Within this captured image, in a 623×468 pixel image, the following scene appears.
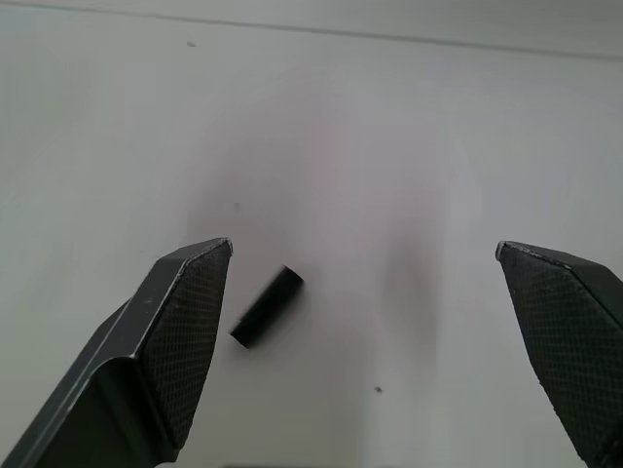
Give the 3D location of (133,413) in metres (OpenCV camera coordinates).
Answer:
(-0.027, 0.028, 0.060)

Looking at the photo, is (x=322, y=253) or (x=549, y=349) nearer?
(x=549, y=349)

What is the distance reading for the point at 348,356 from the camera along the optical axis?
0.133m

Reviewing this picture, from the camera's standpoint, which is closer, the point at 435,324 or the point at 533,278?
the point at 533,278

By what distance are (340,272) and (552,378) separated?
0.082m

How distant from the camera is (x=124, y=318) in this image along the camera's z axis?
63 millimetres

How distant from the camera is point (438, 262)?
0.491 feet

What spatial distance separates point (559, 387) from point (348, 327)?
0.239 feet

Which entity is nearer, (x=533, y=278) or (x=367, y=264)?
(x=533, y=278)

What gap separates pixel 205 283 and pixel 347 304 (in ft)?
0.239

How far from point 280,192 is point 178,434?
11.4 cm

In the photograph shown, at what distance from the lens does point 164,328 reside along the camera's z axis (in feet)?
0.208

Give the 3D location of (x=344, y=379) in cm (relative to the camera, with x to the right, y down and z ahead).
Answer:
(1.3, 4.9, 12.9)

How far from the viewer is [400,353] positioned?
0.133 m

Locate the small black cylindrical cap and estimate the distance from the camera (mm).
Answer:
[268,307], 142 mm

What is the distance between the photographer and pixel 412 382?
0.128m

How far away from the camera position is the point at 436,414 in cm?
12.2

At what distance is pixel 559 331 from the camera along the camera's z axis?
0.248ft
